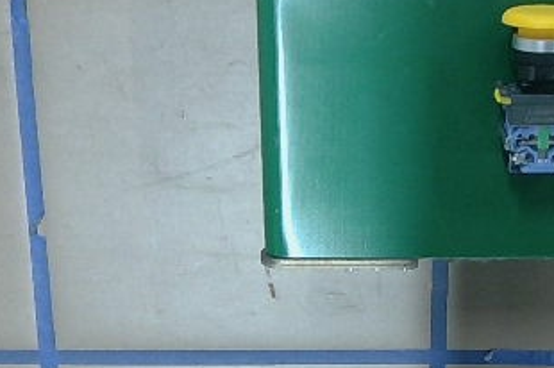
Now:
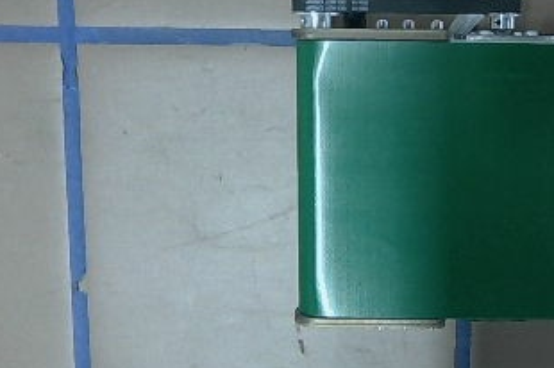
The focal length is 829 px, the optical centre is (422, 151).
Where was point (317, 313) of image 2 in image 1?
[283, 254]
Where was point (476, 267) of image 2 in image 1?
[450, 205]
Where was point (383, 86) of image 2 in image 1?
[349, 13]
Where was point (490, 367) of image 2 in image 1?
[468, 310]
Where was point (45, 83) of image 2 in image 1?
out of view
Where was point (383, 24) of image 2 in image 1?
out of view
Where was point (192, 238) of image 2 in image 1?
[154, 179]
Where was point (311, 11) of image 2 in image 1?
out of view
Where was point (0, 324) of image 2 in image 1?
out of view
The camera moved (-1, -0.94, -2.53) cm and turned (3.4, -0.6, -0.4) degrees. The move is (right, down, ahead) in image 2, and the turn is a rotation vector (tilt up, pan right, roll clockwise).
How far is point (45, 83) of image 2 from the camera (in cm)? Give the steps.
In image 1: out of view, so can't triangulate
Estimated depth ≈ 49.6 cm
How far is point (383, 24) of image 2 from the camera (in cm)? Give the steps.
In image 1: out of view, so can't triangulate
Estimated depth ≈ 43.3 cm
